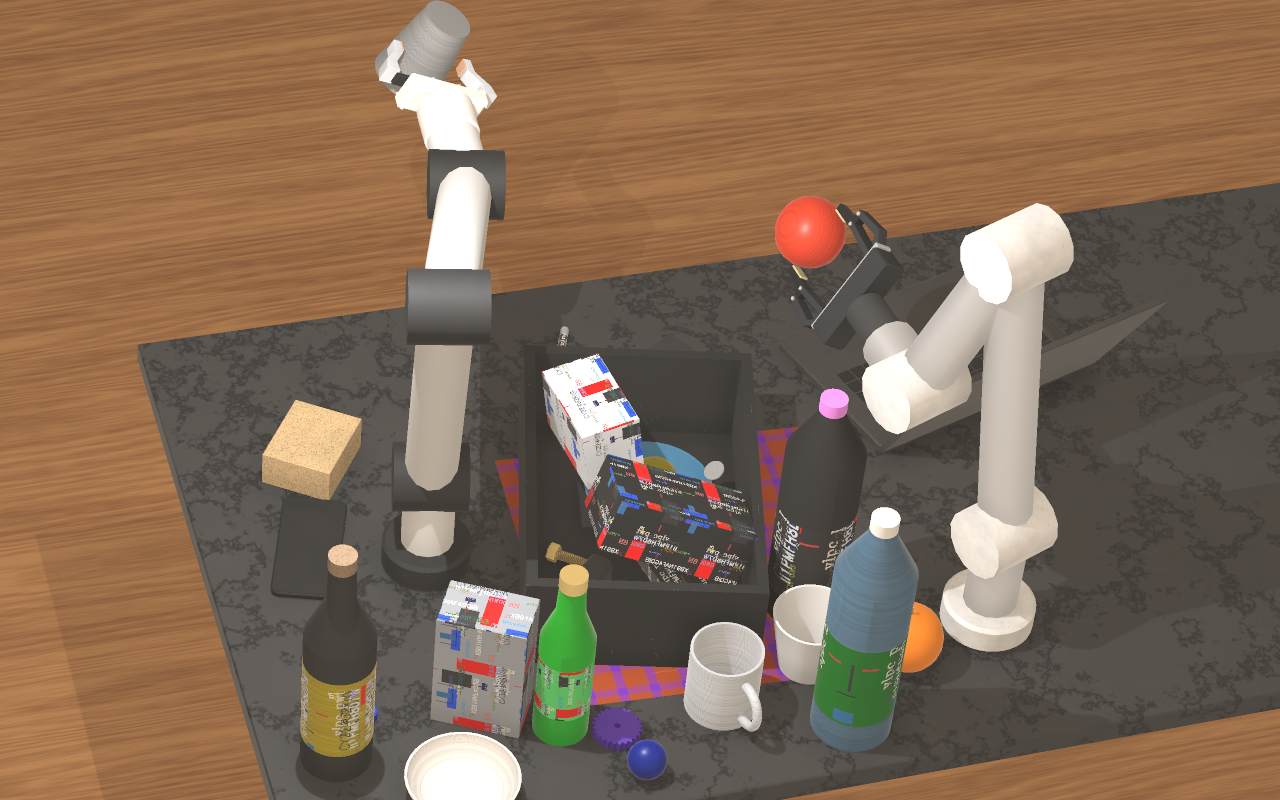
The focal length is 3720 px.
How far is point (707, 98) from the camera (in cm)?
602.3
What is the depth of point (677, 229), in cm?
577.8
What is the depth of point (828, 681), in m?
3.931
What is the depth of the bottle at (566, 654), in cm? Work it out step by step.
Physical span ≈ 5.9 cm
Endpoints: (538, 652), (594, 657)
Span in the image = √((594 - 538)² + (657 - 652)²) = 56 px
Distance from the camera = focal length × physical span / span in the image = 3720 × 5.9 / 56 = 391.9 cm
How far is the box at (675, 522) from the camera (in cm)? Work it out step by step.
Physical span ≈ 18.9 cm
Endpoints: (586, 497), (753, 544)
Span in the image = √((753 - 586)² + (544 - 497)²) = 173 px
Distance from the camera = focal length × physical span / span in the image = 3720 × 18.9 / 173 = 406.4 cm
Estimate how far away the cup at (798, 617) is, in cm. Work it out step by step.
Physical span ≈ 10.2 cm
Endpoints: (789, 677), (804, 585)
Span in the image = √((804 - 789)² + (677 - 585)²) = 93 px
Distance from the camera = focal length × physical span / span in the image = 3720 × 10.2 / 93 = 408.0 cm
